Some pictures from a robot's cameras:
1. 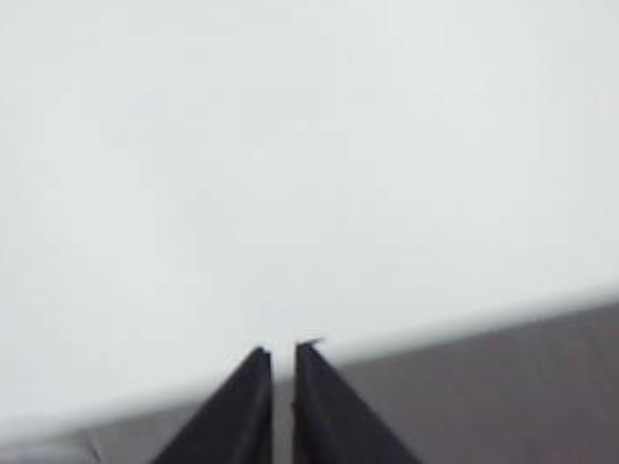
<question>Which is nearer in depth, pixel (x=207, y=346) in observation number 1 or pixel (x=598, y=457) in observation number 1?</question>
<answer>pixel (x=598, y=457) in observation number 1</answer>
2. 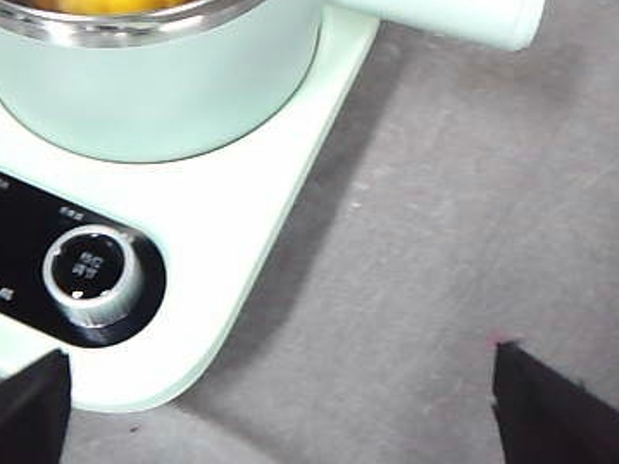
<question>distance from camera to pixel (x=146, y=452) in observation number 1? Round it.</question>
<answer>71cm</answer>
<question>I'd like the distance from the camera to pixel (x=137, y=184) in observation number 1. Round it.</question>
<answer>76cm</answer>
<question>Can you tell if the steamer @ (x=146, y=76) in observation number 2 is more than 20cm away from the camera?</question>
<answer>yep</answer>
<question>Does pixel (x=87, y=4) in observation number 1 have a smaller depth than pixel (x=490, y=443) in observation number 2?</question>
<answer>nope</answer>
